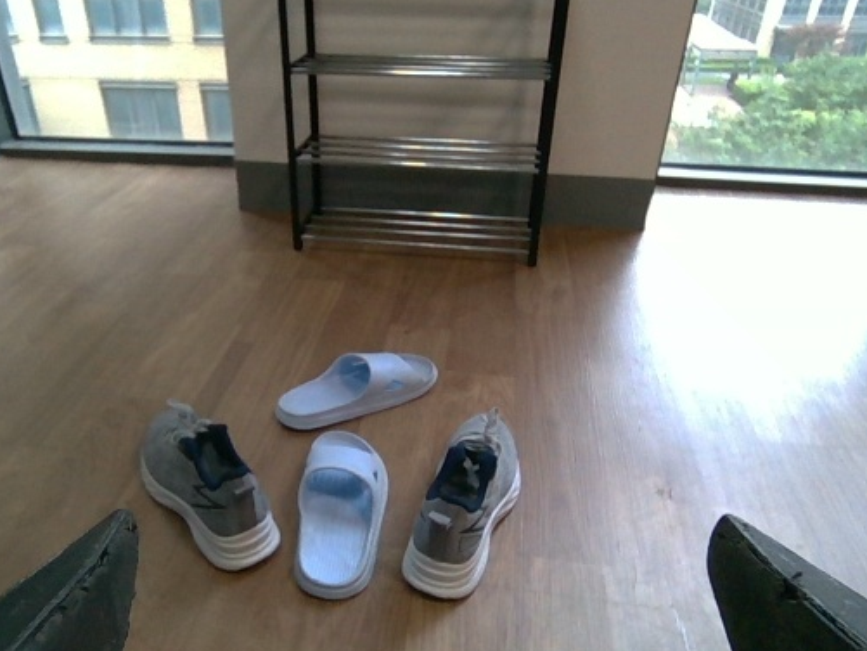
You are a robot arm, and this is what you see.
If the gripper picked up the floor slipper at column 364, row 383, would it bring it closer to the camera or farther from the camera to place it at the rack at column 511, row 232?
Farther.

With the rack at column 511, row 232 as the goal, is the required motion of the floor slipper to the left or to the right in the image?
Right.

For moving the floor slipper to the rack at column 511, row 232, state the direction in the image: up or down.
Up.

